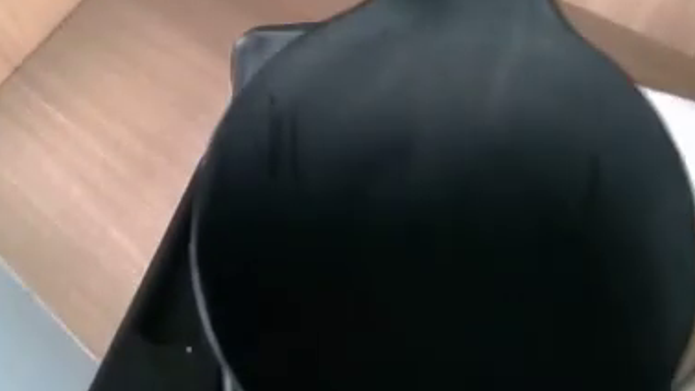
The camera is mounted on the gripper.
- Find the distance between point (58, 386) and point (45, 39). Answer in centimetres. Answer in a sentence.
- A straight line from point (58, 386) to point (45, 39) would be 82.8 centimetres long.
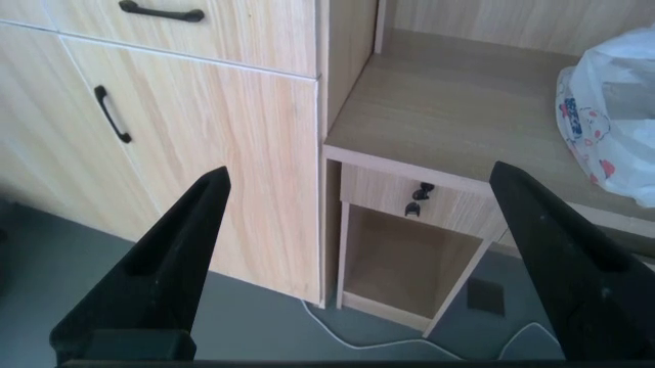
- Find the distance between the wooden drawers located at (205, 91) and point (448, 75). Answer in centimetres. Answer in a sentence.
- A straight line from the wooden drawers located at (205, 91) to point (448, 75) would be 46.7 centimetres long.
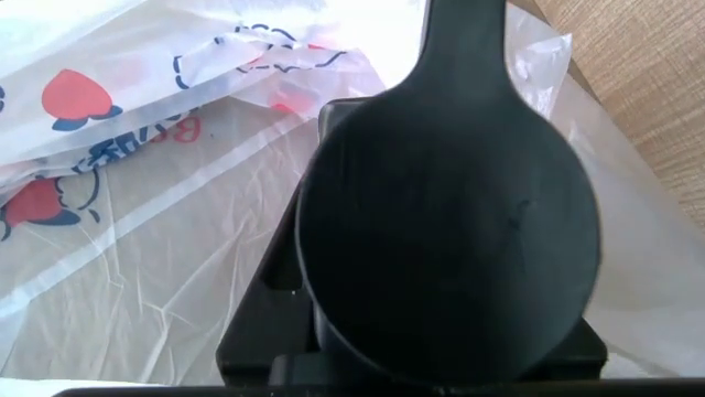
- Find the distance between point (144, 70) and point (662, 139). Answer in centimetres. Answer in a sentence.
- A straight line from point (144, 70) to point (662, 139) would be 29.5 centimetres long.
